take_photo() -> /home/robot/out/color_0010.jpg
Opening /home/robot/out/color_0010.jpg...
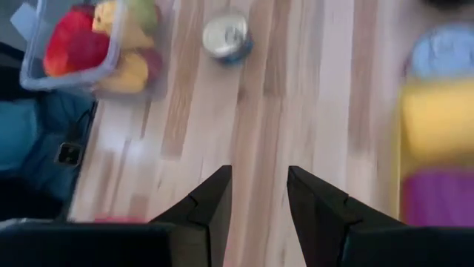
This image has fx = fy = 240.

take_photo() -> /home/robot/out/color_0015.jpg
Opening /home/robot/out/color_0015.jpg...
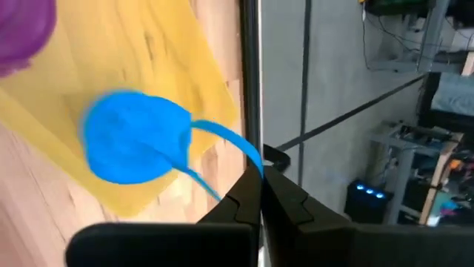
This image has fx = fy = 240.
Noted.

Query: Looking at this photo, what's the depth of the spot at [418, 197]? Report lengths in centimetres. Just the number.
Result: 293.4
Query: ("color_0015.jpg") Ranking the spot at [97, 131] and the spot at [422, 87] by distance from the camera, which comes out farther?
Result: spot at [422, 87]
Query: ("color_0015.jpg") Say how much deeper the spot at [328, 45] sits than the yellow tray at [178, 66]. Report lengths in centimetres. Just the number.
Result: 175.8
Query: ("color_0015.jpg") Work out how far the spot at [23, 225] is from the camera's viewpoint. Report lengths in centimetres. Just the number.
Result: 25.3
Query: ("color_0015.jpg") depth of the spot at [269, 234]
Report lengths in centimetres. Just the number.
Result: 8.7
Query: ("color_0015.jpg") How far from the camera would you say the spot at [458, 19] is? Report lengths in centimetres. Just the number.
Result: 191.2
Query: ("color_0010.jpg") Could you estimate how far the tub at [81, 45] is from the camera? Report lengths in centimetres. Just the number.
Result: 33.1
